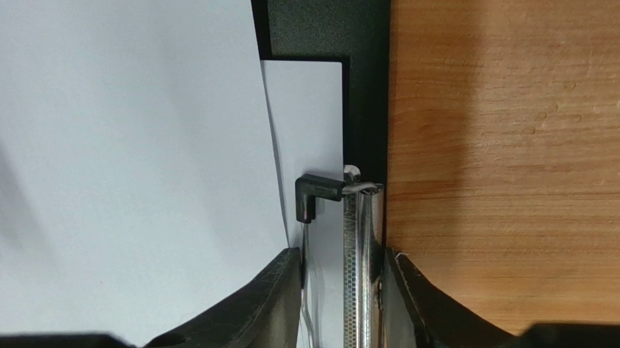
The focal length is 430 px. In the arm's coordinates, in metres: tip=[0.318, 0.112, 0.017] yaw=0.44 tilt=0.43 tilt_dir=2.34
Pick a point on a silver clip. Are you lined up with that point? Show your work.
Silver clip: pixel (360, 232)
Where the gripper would land: (338, 259)
Error right in the image ≈ 0.008 m
Error up in the image ≈ 0.012 m
Image right, in the arm's axes = (cos(yaw), sin(yaw)) = (cos(0.44), sin(0.44)) = (0.905, 0.426)
Image up, in the arm's axes = (-sin(yaw), cos(yaw)) = (-0.426, 0.905)
Move = error right × image right + error up × image up = 0.008 × (0.905, 0.426) + 0.012 × (-0.426, 0.905) = (0.002, 0.014) m
New position = tip + move = (0.318, 0.112) + (0.002, 0.014) = (0.320, 0.126) m
Distance to move = √(0.002² + 0.014²) = 0.014 m
Lined up (within 0.02 m)? 0.014 < 0.02, so yes
